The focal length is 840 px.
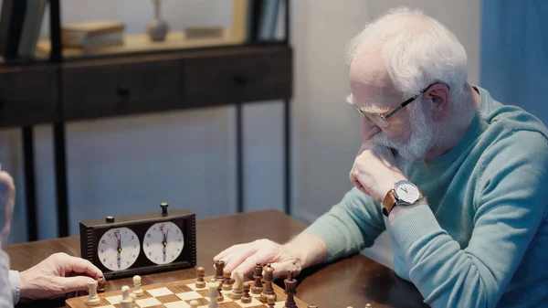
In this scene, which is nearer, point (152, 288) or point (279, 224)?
point (152, 288)

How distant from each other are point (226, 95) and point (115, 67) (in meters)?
0.58

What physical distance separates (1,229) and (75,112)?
249 cm

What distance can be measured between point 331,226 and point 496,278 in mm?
557

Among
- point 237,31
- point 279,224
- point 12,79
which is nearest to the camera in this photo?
point 279,224

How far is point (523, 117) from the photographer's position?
6.19 feet

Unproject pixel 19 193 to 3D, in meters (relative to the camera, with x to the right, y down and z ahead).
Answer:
(-1.28, 0.20, 4.22)

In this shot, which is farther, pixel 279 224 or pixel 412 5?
pixel 412 5

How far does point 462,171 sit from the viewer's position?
1.90 meters

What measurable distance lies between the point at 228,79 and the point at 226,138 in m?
0.69

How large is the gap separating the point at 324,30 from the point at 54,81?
4.74 feet

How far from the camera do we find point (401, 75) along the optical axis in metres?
1.83

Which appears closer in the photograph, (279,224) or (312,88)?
(279,224)

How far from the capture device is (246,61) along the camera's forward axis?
411cm

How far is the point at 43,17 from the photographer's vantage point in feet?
12.2

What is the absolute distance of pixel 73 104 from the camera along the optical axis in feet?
12.2

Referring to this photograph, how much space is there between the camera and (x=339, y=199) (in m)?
4.41

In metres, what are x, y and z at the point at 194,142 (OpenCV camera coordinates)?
(-0.44, -0.07, 4.61)

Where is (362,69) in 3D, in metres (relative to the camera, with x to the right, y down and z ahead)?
(0.20, -0.19, 1.87)

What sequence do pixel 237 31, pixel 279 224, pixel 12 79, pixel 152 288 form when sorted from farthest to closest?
1. pixel 237 31
2. pixel 12 79
3. pixel 279 224
4. pixel 152 288

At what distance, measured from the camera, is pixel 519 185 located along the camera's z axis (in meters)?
1.76

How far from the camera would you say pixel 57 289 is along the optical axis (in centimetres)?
185

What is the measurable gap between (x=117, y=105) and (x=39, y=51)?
16.3 inches
